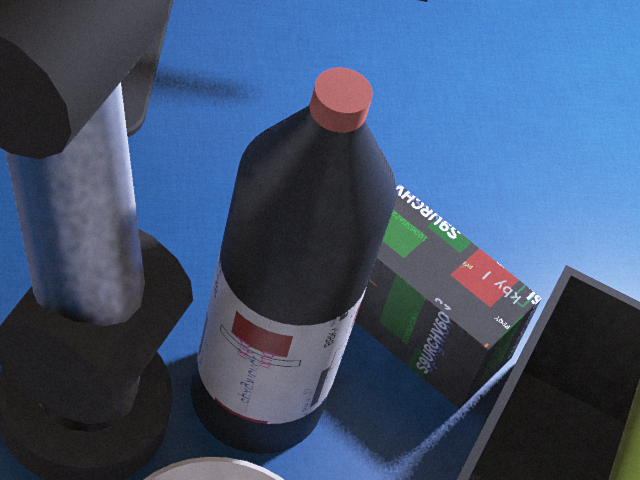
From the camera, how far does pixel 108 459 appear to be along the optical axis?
104.0 centimetres

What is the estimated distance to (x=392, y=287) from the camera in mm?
1113

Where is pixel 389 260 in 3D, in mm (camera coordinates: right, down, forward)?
(45, 13, 1107)

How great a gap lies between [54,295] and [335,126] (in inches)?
7.43

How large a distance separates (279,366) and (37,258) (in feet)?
0.552

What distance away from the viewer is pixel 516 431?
3.730 ft

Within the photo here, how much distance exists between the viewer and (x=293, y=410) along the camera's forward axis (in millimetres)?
1058

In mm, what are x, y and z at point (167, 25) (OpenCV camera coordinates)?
(-115, -161, 1289)

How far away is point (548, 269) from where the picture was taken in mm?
1223

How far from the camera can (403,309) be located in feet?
3.670

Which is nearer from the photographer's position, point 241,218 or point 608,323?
point 241,218

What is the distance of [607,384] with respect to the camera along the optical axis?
1133 millimetres

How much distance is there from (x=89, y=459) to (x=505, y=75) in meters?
0.480

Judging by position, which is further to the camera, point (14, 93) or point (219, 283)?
point (219, 283)

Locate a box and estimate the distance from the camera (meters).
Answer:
(443, 302), 1.096 meters

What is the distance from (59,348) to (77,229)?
0.089m

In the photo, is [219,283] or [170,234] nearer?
[219,283]

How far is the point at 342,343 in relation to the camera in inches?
40.30
